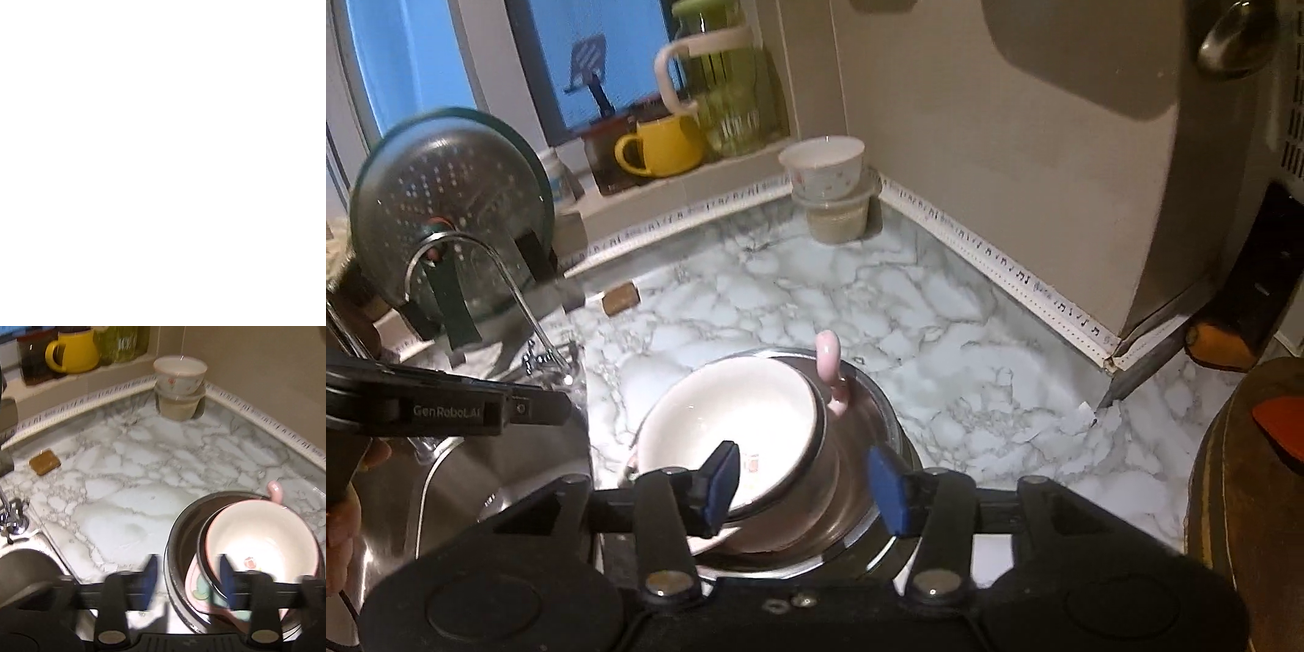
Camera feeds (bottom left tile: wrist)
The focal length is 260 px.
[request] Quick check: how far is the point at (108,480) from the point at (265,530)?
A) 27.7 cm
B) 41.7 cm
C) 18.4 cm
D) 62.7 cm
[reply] A)
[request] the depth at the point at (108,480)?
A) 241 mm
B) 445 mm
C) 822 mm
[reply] B)
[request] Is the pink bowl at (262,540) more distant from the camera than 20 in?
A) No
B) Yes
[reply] A)
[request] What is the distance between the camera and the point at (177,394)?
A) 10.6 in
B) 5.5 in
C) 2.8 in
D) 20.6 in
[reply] D)
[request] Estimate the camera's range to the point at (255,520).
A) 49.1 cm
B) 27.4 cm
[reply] B)
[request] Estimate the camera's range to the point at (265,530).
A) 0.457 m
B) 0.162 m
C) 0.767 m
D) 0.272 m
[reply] D)
